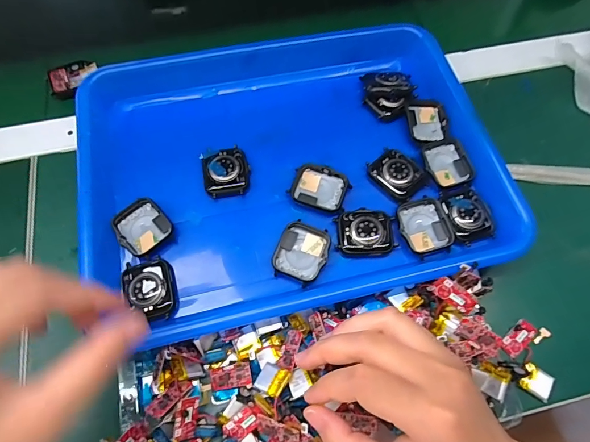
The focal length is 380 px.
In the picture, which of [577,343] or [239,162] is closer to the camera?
[239,162]

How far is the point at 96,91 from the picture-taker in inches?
12.76

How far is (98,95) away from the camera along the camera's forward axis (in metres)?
0.325

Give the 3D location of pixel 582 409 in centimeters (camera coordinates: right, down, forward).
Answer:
(45.1, 29.6, 59.3)

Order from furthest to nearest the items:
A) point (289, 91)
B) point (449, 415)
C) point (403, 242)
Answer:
point (289, 91) → point (403, 242) → point (449, 415)

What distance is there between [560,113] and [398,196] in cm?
21.4

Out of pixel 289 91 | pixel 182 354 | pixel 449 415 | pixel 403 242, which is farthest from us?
pixel 289 91

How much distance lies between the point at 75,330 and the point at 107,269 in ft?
0.334

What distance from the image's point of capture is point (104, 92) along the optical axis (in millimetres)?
329

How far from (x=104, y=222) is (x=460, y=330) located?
26.6 centimetres

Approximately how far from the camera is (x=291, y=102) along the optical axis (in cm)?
35.2

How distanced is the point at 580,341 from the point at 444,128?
24.4cm

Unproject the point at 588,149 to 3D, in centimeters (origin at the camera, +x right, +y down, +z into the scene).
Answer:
(28.2, -6.9, 36.4)

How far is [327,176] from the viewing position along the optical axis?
0.313 metres

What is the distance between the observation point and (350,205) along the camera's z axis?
1.011ft

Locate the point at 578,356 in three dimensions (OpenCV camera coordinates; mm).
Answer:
(271, 130, 361)

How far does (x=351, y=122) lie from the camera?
34.0 cm

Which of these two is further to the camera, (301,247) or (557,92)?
(557,92)

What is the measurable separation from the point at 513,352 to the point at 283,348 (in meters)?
0.171

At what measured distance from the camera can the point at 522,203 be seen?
0.943 ft

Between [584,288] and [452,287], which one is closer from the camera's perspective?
[452,287]

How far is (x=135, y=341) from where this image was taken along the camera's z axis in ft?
0.613

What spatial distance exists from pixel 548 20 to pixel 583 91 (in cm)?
65.4
